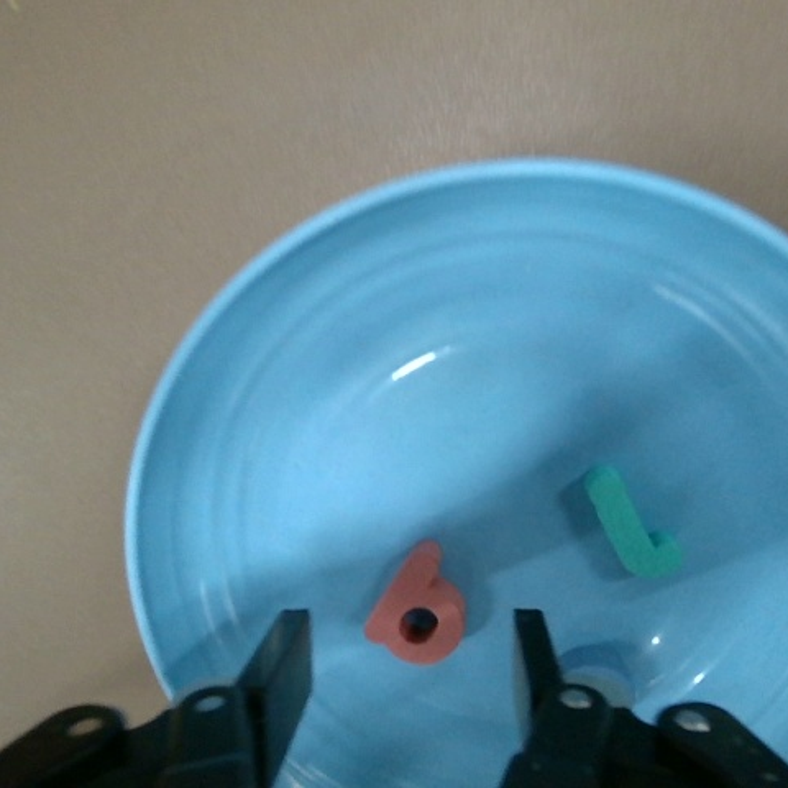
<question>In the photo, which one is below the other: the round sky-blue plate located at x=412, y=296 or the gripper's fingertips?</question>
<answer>The gripper's fingertips</answer>
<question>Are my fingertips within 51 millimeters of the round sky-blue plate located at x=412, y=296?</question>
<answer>Nope</answer>
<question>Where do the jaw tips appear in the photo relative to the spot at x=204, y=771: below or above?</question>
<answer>Above</answer>
